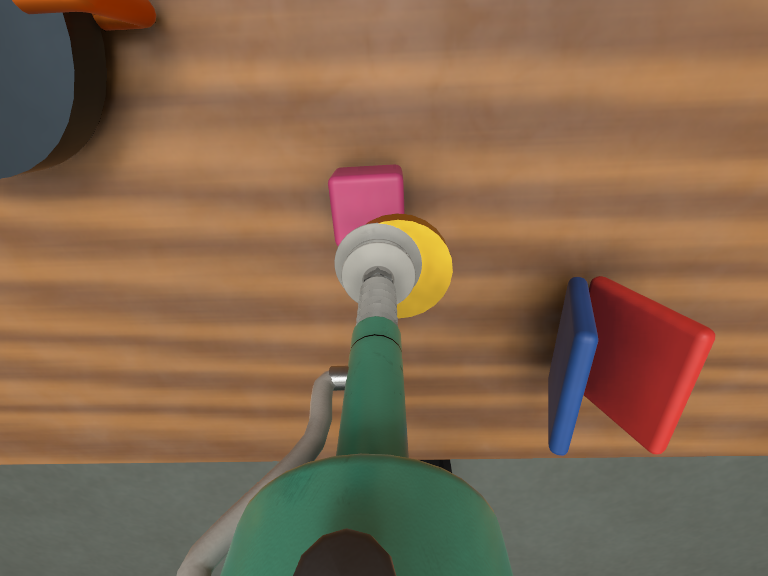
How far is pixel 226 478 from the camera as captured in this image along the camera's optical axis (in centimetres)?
169.0

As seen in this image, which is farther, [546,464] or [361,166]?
[546,464]

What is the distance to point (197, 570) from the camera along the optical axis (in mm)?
70

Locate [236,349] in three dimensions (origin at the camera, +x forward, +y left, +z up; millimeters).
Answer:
(357, 140, -58)

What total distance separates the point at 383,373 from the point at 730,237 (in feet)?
1.114

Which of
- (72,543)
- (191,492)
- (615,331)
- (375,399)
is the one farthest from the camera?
(72,543)

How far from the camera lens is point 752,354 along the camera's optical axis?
13.73 inches

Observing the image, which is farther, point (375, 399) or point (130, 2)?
point (130, 2)

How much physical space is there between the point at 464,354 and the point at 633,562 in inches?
95.23

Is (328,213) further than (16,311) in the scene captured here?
No

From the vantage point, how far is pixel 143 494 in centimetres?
175.5

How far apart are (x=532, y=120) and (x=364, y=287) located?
0.625 ft

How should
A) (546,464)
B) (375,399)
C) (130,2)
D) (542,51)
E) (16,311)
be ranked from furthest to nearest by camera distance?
(546,464) > (16,311) > (542,51) > (130,2) > (375,399)

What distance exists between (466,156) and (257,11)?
0.163 m

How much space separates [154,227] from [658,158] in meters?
0.386

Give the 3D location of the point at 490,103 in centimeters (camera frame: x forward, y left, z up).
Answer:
(25.6, -7.3, 12.6)

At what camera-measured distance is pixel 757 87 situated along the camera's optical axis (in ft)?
0.816

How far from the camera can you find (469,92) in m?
0.253

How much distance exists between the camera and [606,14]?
0.761 ft

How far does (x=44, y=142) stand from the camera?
23.6cm

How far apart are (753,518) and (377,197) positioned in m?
2.563

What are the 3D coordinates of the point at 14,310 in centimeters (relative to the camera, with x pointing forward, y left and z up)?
(34.1, 33.5, -2.0)

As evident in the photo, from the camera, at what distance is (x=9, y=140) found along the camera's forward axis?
23.6 cm
